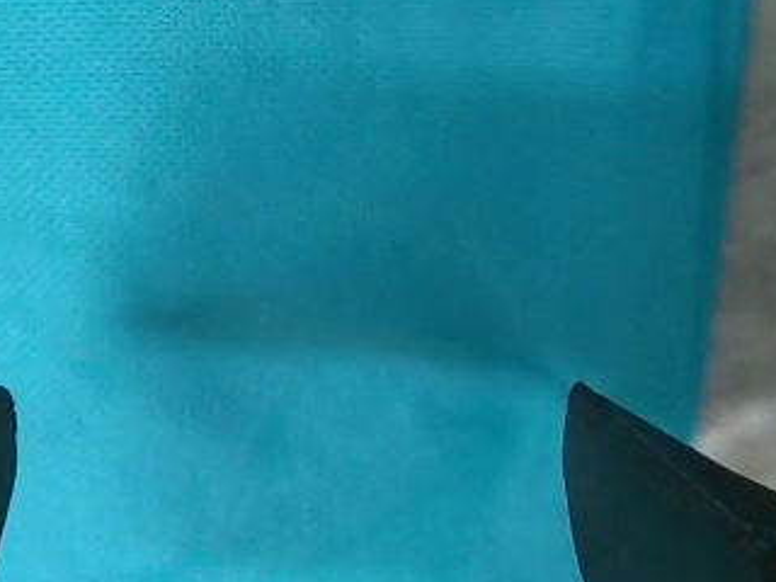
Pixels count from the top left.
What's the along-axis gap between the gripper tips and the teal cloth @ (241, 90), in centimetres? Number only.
4.0
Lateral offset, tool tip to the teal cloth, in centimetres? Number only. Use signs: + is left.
+0.7
